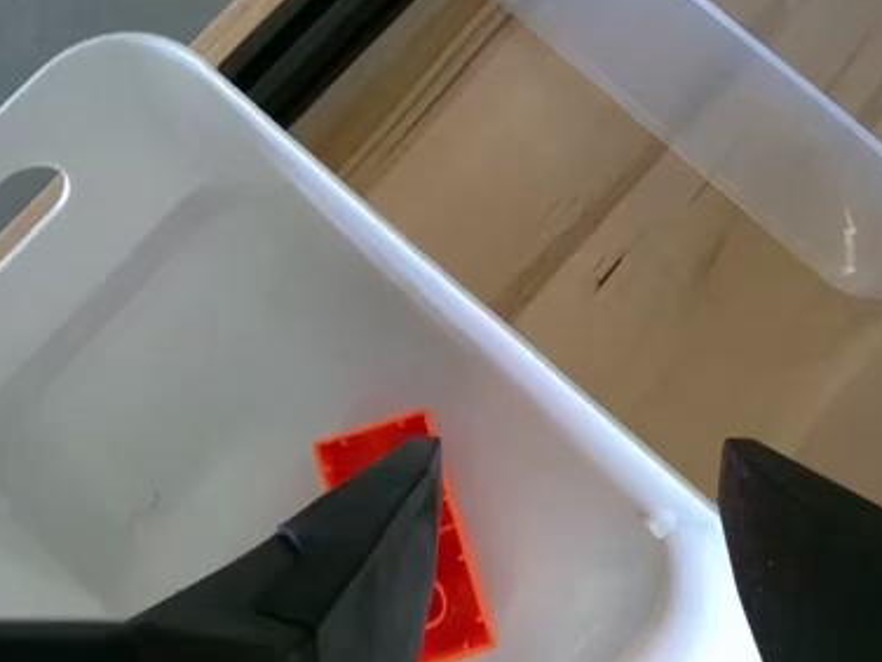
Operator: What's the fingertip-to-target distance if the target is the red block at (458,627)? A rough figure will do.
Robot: 11 centimeters from the fingertips.
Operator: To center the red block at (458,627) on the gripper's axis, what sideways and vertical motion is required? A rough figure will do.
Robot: You'd move 3 centimeters left and 9 centimeters down.
